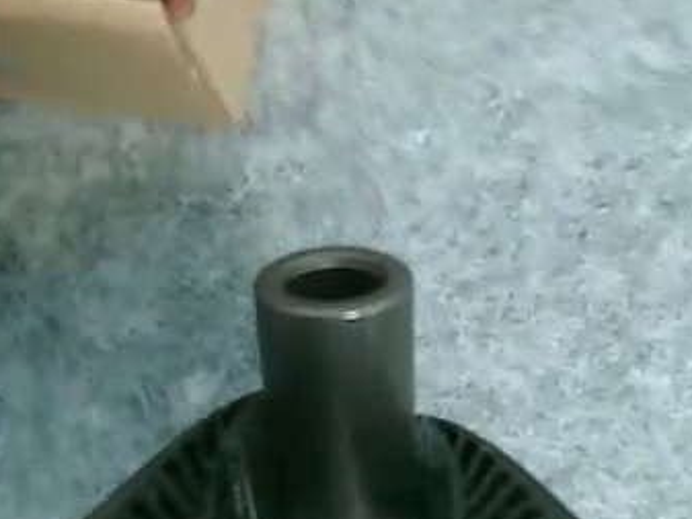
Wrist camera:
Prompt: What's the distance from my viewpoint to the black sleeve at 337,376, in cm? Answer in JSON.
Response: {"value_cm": 10.6}

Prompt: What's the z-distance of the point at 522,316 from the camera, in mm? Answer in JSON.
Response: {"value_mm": 166}

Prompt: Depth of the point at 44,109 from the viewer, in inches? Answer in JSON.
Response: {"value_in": 7.0}

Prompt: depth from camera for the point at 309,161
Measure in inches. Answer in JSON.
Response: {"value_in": 6.8}

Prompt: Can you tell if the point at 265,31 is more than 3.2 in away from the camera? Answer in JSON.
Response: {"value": true}

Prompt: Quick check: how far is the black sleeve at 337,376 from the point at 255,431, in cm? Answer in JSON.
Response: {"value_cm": 1.6}

